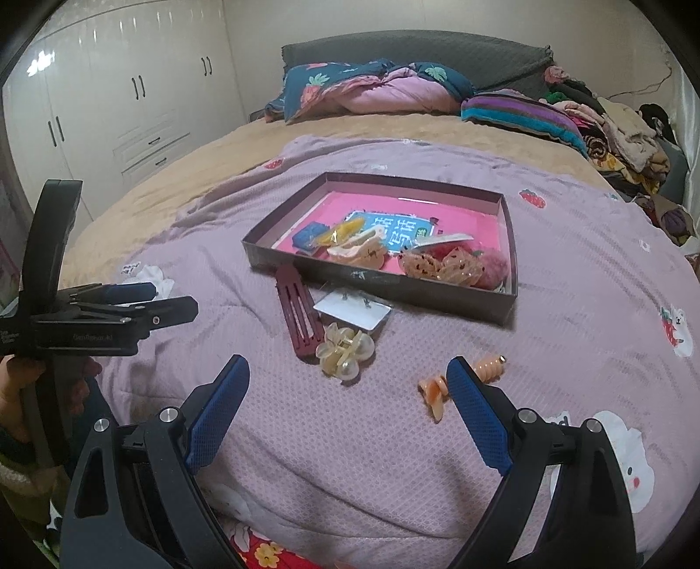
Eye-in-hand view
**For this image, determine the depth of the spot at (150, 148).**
154 cm.

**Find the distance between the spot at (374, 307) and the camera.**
25 cm.

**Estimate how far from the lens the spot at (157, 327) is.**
14 cm.

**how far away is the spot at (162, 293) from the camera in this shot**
32 cm.

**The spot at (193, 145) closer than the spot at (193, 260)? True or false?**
False.

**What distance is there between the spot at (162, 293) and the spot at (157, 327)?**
23 cm.

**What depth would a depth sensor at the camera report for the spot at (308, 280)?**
29 cm.

